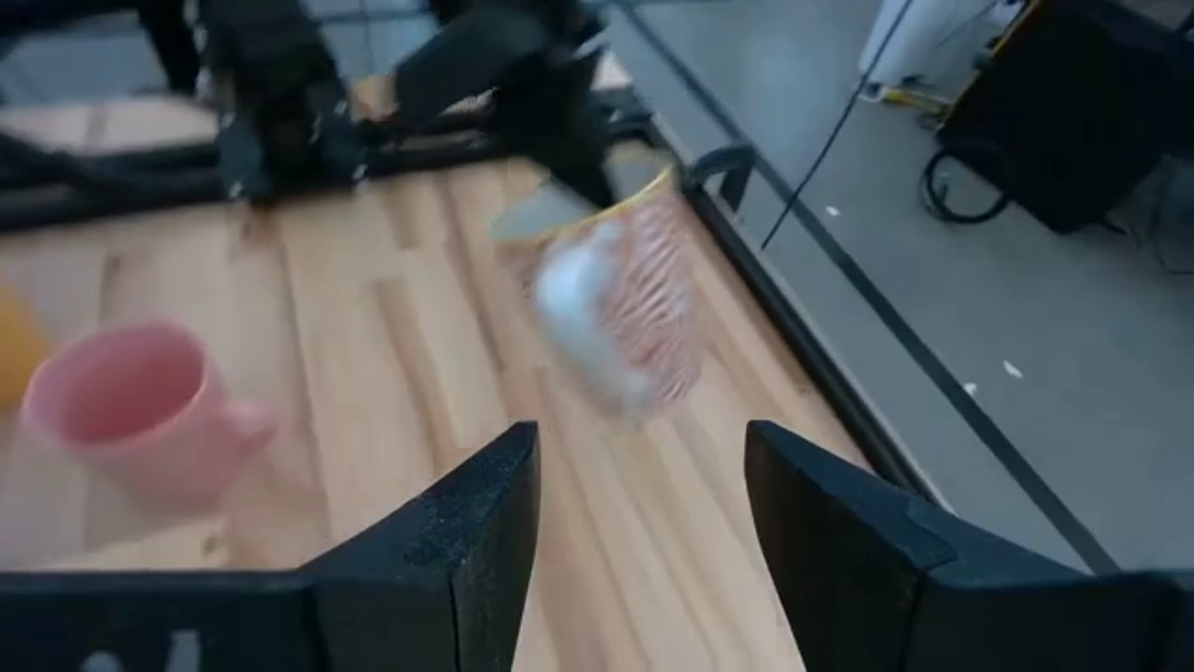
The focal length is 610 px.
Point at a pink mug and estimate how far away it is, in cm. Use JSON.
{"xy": [125, 404], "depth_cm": 36.9}
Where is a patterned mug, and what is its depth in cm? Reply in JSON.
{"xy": [599, 264], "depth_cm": 23.3}
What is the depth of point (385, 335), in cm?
49.0
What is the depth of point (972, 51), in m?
2.435
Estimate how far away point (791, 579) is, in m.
0.088
